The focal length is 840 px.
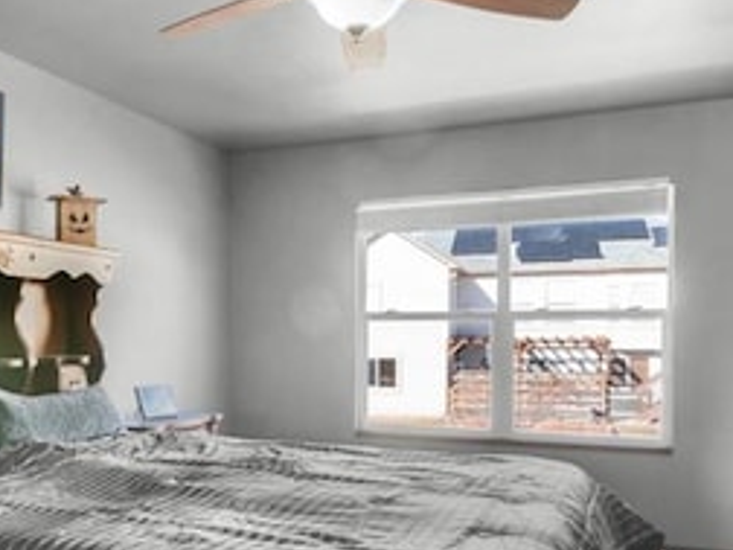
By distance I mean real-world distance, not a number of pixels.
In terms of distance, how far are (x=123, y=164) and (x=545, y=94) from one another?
241cm

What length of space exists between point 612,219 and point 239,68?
2.49 meters

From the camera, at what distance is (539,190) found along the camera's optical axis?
5455mm

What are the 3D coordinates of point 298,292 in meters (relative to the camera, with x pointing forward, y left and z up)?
(5.91, 0.50, -0.13)

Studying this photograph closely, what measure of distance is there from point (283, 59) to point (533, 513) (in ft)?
8.72

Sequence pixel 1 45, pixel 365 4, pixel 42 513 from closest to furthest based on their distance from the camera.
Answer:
pixel 42 513
pixel 365 4
pixel 1 45

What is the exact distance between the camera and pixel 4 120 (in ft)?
12.7

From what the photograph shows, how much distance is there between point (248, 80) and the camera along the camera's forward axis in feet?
14.6

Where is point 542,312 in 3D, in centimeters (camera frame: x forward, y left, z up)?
(554, -108, -26)

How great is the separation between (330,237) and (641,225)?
6.39 feet

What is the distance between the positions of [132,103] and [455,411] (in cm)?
285

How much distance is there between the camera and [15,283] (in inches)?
151

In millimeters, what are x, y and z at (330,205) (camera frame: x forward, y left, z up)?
(5875, 279, 466)

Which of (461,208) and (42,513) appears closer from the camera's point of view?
(42,513)

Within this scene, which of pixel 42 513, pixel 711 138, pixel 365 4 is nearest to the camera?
pixel 42 513

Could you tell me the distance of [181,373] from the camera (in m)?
5.35

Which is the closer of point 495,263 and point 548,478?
point 548,478

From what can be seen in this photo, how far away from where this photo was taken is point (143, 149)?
199 inches

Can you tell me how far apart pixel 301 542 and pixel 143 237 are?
344 cm

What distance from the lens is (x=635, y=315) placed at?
211 inches

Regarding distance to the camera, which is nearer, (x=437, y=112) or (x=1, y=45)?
(x=1, y=45)

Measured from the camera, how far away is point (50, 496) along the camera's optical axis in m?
2.33

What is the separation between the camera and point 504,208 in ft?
18.3
